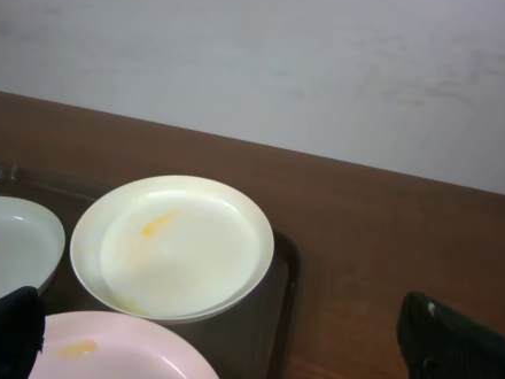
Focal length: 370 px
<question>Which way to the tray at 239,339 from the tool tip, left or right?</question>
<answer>Right</answer>
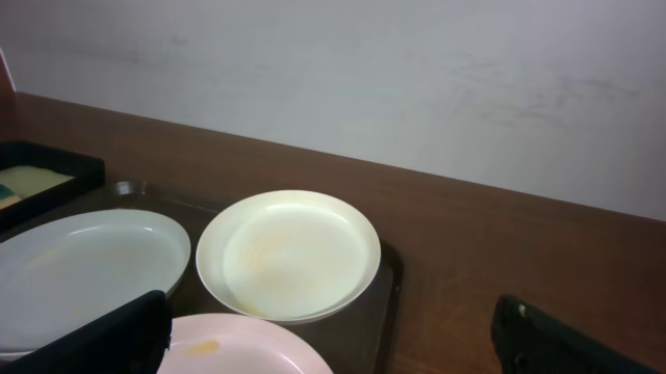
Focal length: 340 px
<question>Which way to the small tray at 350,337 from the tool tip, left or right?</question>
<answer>Right</answer>
